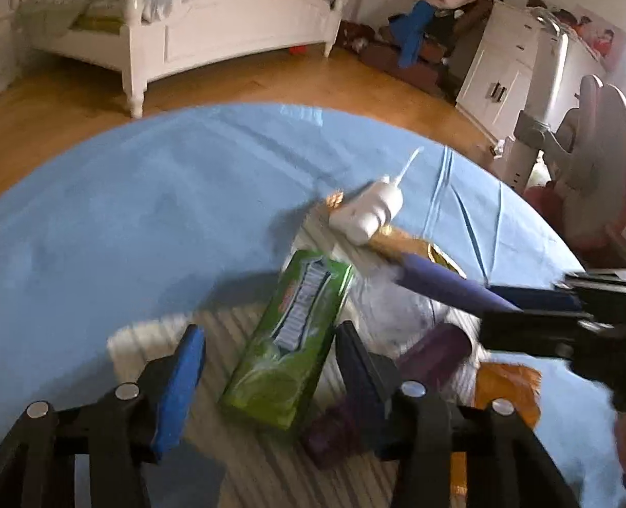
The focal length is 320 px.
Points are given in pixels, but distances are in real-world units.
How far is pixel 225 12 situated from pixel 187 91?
1.537ft

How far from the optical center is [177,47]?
110.6 centimetres

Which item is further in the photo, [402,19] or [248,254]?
[402,19]

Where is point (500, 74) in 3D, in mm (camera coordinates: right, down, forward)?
(1469, -1322, 1798)

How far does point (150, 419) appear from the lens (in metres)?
0.062

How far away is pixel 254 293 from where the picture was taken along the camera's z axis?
14.6 cm

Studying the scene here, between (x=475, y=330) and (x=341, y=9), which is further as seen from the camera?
(x=341, y=9)

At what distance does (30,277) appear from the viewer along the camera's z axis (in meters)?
0.107

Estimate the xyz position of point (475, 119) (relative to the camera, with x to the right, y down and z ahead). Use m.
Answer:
(1.356, -1.067, 2.166)

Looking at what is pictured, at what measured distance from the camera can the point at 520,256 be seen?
22.5 cm

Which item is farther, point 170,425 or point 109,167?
point 109,167

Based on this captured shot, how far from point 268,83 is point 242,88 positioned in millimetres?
178

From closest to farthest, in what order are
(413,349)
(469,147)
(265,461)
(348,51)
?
(265,461) < (413,349) < (469,147) < (348,51)

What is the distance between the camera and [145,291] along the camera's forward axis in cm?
12.8

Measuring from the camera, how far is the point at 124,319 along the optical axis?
11.7cm

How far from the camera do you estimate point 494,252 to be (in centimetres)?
21.8

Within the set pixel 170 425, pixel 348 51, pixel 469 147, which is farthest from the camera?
pixel 348 51

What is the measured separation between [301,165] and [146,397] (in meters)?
0.175

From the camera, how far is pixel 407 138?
0.906 feet

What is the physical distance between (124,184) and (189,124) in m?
0.072

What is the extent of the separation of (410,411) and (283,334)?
55 mm

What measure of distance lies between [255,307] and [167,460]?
78 millimetres

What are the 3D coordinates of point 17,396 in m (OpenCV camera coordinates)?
(-0.118, 0.060, 0.076)
